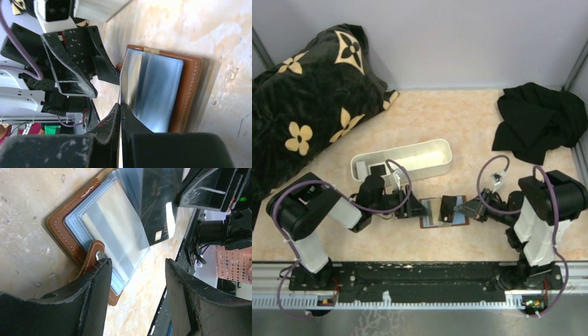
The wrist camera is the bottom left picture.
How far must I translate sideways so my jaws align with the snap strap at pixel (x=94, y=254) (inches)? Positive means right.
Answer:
-1.3
